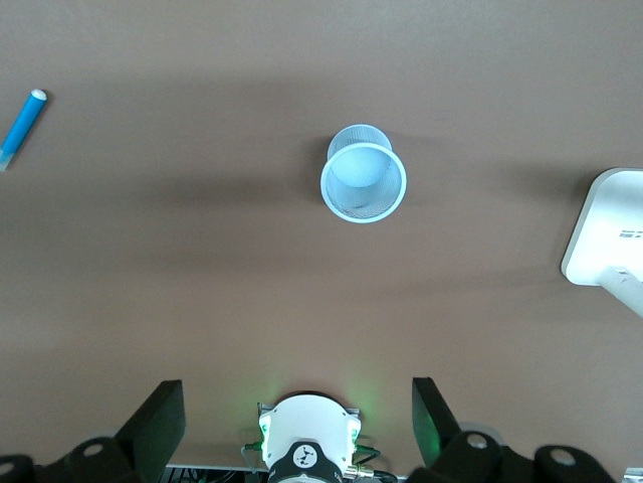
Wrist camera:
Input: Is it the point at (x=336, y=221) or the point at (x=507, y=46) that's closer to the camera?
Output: the point at (x=507, y=46)
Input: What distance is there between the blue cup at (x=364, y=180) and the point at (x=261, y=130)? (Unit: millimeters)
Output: 143 mm
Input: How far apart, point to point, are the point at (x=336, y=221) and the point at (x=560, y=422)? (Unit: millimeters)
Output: 580 mm
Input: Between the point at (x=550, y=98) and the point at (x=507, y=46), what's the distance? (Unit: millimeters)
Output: 81 mm
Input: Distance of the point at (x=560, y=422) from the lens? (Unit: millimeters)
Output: 712 mm
